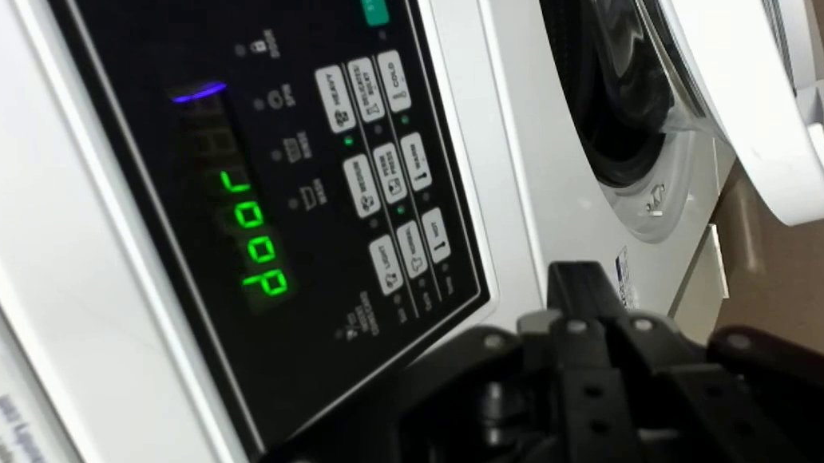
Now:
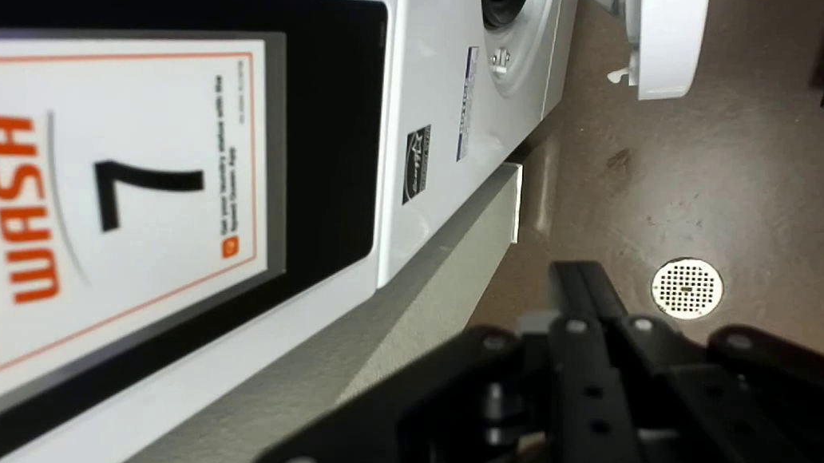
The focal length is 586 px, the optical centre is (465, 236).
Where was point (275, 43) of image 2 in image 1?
hidden
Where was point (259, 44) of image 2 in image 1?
hidden
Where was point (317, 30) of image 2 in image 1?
hidden
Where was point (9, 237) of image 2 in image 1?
out of view
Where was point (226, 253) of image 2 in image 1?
out of view
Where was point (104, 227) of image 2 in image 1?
out of view
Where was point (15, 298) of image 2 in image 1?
out of view
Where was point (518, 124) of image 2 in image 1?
[689, 236]
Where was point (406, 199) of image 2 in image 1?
hidden
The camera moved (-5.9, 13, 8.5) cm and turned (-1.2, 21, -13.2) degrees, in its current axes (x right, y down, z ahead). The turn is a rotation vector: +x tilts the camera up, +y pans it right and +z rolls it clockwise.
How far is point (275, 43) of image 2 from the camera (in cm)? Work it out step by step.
Match in image 1: hidden, so can't triangulate
Depth by eye ≈ 17.9 cm
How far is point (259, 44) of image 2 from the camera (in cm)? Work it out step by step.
Match in image 1: hidden, so can't triangulate
Depth by eye ≈ 17.3 cm
